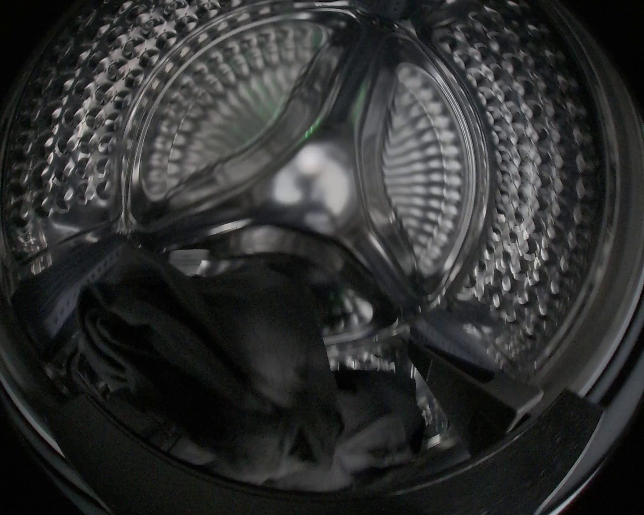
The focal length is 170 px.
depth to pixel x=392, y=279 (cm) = 22.5
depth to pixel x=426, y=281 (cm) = 24.8
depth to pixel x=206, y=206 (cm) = 15.4
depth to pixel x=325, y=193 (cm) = 15.8
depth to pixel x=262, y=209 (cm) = 16.1
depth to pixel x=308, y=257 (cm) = 18.6
